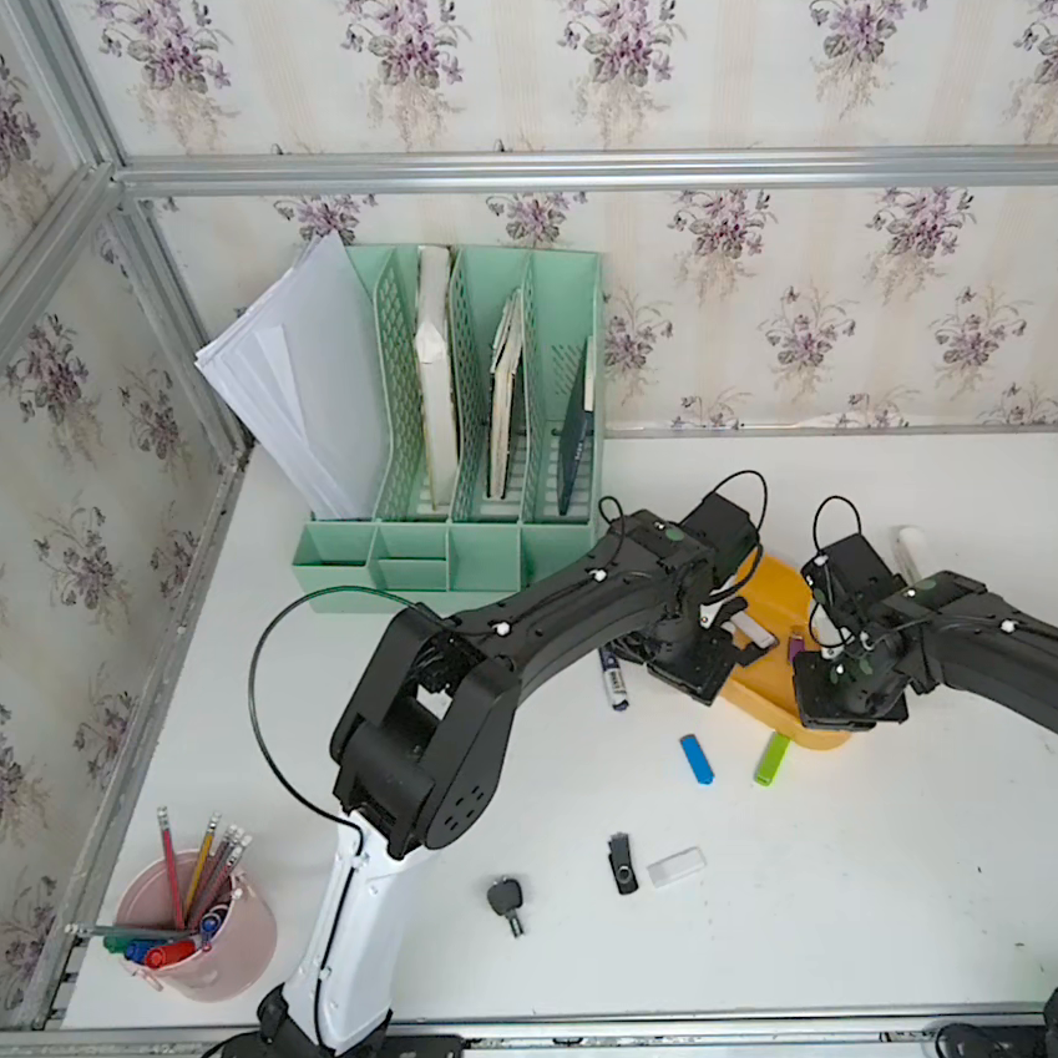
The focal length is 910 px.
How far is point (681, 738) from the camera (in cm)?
94.9
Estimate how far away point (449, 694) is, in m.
0.586
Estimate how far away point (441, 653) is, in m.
0.574
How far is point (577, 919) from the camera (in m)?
0.837
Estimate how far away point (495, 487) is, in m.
1.139
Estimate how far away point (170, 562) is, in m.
1.111
